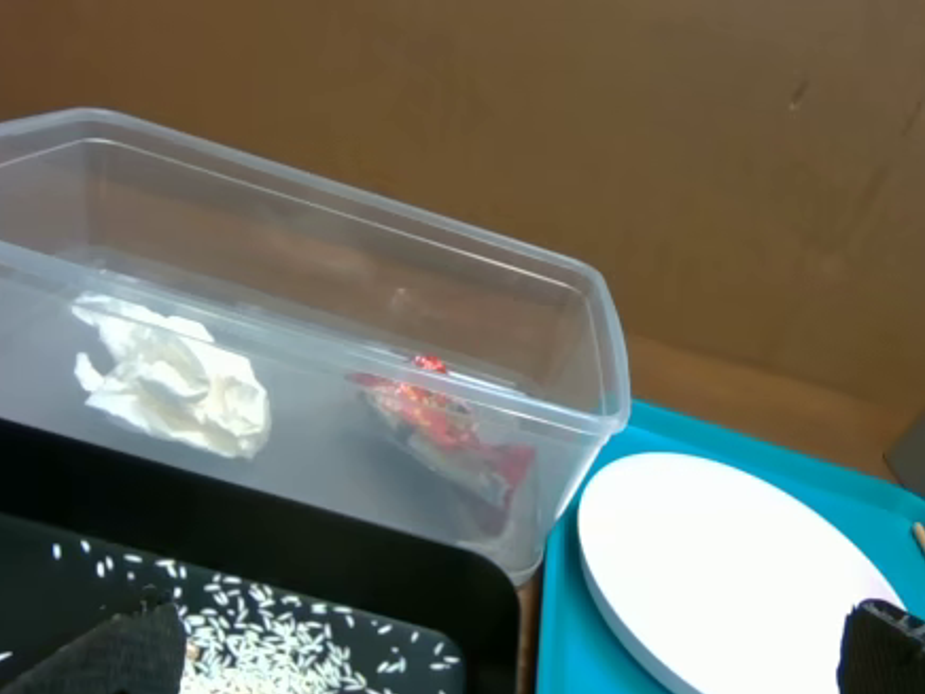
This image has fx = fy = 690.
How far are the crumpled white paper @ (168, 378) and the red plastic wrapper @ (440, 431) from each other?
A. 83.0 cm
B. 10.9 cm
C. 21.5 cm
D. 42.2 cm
B

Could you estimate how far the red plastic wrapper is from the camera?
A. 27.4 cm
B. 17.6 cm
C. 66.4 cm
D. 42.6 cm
A

